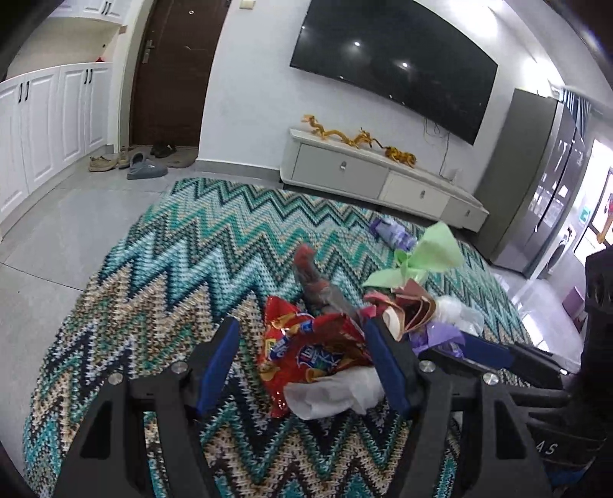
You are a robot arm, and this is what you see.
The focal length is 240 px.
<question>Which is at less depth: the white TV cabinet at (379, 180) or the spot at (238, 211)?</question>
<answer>spot at (238, 211)</answer>
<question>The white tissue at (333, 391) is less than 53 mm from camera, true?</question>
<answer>no</answer>
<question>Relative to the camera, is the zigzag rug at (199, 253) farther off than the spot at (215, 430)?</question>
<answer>yes</answer>
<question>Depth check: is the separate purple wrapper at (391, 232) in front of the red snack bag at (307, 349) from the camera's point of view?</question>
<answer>no</answer>
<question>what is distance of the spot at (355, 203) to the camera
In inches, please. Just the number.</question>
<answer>62.9</answer>
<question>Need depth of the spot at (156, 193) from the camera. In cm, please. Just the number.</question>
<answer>114.7</answer>
